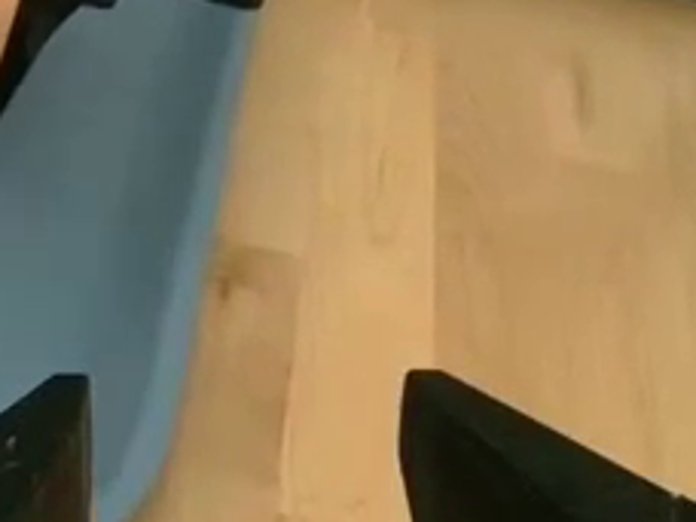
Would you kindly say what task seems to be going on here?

No clear task can be made out, as the gripper doesn't appear to be holding anything.

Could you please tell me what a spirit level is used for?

Checking whether a surface is level.

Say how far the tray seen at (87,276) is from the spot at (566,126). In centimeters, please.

21.0

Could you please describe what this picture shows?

Dark gripper fingers are seen above a light wooden surface, with a blue-grey tray-like object on the left.

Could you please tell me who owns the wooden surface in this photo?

I can't tell from the photo.

